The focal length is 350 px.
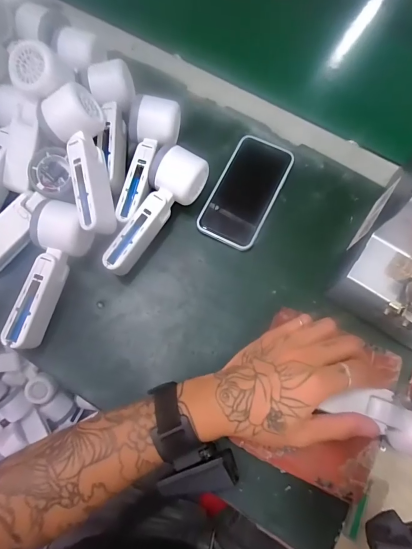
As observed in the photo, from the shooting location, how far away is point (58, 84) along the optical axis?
37.4 cm

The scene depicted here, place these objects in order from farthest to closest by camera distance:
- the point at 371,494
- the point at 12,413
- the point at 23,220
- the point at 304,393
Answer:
the point at 12,413
the point at 23,220
the point at 371,494
the point at 304,393

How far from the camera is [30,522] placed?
0.907 ft

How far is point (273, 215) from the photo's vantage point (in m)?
0.420

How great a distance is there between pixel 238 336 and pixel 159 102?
28.6 centimetres

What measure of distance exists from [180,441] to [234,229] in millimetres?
238

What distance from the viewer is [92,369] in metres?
0.389

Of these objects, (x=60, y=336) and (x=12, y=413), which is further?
(x=12, y=413)

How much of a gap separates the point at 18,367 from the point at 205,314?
52.0 cm

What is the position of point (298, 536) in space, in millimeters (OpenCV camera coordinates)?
(90, 255, 336)

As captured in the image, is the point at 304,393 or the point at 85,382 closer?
the point at 304,393

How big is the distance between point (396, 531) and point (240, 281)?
0.253 metres

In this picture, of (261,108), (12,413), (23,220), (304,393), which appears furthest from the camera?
(12,413)

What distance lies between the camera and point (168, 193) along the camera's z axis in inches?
15.57

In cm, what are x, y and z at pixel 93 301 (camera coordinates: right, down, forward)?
(-13.1, 3.1, 40.2)

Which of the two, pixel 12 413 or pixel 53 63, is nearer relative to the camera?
pixel 53 63

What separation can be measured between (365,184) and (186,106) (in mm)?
253

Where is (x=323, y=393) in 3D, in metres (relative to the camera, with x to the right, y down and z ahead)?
(0.096, 0.097, 0.281)

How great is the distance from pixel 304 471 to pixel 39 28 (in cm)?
60.2

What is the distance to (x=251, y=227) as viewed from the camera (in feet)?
1.364

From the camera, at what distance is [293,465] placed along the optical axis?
32.0 centimetres

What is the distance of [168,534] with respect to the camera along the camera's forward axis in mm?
438

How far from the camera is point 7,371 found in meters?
0.696
